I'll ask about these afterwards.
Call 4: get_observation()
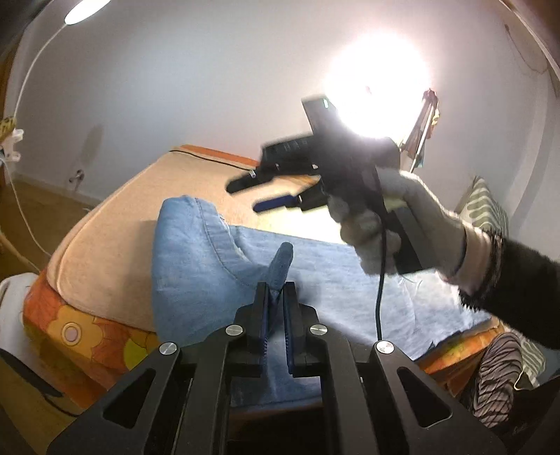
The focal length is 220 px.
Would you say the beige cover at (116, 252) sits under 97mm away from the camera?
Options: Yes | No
No
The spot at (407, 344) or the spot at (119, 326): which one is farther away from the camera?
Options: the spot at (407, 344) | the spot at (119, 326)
the spot at (407, 344)
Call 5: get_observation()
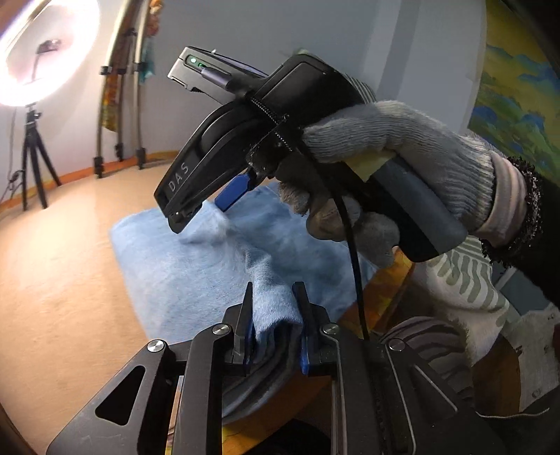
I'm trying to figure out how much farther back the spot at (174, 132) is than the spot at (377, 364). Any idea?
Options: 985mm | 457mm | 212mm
457mm
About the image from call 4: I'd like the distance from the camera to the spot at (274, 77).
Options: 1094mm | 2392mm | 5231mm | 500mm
500mm
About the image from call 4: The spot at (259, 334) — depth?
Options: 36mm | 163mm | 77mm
77mm
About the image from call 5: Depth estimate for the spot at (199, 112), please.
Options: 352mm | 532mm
532mm
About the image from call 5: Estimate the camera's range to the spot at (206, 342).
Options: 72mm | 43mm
72mm
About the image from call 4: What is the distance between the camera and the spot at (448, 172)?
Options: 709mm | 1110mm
709mm
